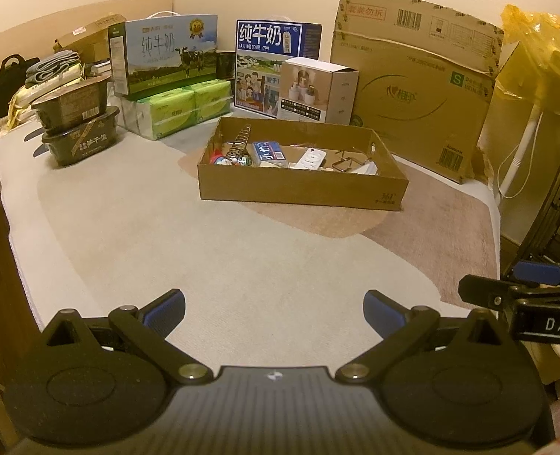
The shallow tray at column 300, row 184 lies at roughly 41.1 centimeters from the camera.
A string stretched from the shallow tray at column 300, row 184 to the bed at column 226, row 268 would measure 16.8 centimeters.
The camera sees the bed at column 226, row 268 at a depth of 33.3 centimeters.
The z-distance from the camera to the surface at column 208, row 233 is 37.5 centimeters.
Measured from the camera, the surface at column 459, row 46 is 39.3 centimeters away.
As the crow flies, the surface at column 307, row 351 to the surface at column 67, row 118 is 62.8 centimeters.
